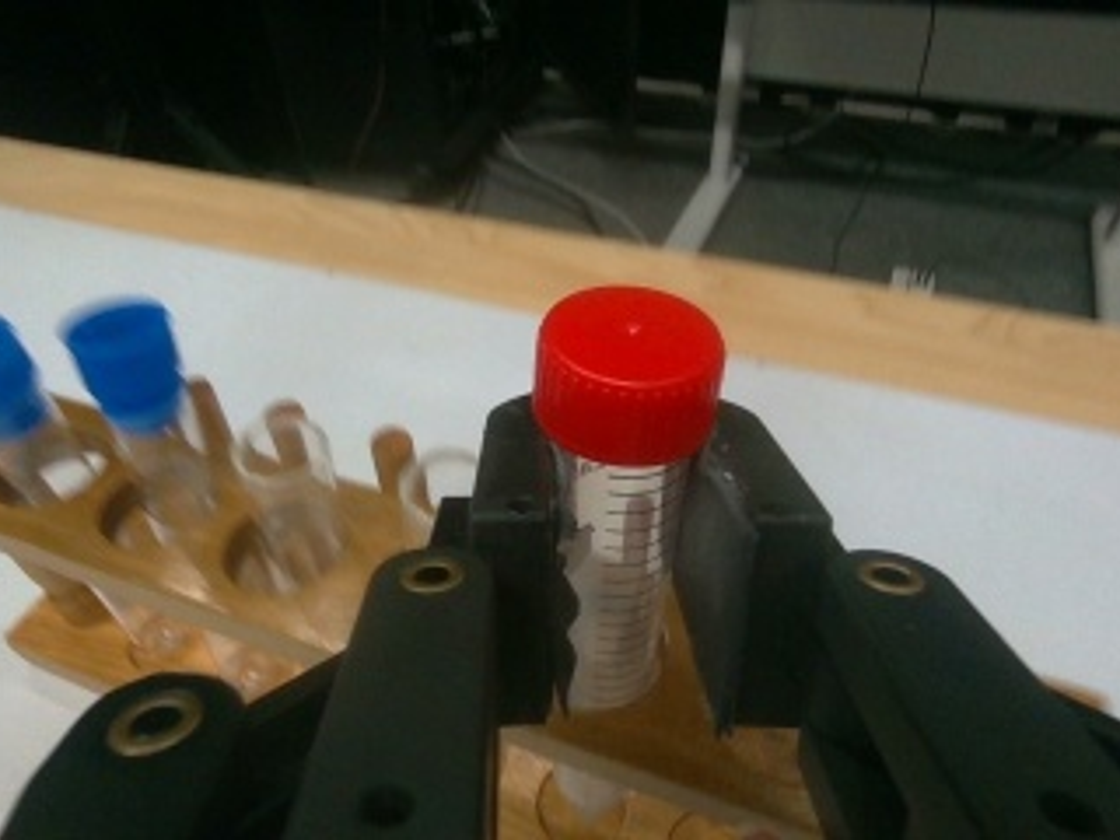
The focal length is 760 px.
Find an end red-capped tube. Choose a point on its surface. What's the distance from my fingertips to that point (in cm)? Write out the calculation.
Where the fingertips would meet: pixel (601, 477), depth ≈ 11.2 cm
End red-capped tube: pixel (631, 355), depth ≈ 7.1 cm
Forward = object depth - fingertip depth = 7.1 - 11.2 = -4.1 cm
Right of the fingertips ≈ 0.0 cm
Down from the fingertips ≈ -1.4 cm
Total distance = sqrt(forward^2 + right^2 + down^2) = sqrt((-4.1)^2 + 0.0^2 + (-1.4)^2) = 4.3 cm
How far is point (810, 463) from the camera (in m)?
0.26
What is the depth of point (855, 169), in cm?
168.9
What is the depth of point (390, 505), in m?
0.14
